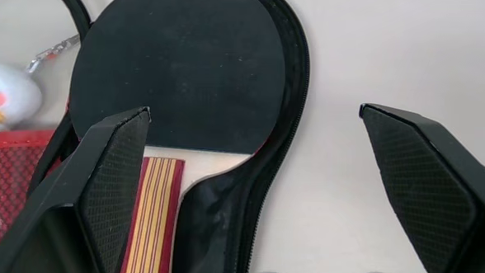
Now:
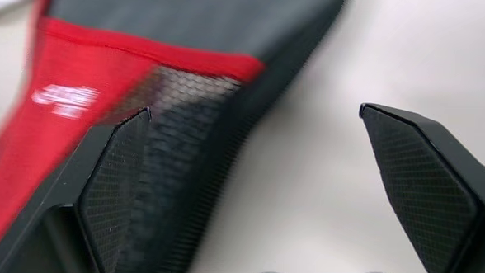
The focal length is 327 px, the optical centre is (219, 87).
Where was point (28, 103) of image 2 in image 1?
hidden
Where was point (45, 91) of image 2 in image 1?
hidden
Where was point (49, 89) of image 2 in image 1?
hidden
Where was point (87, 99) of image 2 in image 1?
hidden
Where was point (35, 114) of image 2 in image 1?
hidden
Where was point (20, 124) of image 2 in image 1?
hidden
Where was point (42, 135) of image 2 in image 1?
hidden
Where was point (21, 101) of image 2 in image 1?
hidden
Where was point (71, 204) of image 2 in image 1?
on the gripper
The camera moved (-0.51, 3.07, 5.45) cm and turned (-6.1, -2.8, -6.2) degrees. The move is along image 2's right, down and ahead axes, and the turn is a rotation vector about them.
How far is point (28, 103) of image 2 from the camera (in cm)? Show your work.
Match in image 1: hidden, so can't triangulate
Estimated depth ≈ 15.9 cm
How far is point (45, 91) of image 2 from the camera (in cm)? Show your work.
Match in image 1: hidden, so can't triangulate
Estimated depth ≈ 16.0 cm
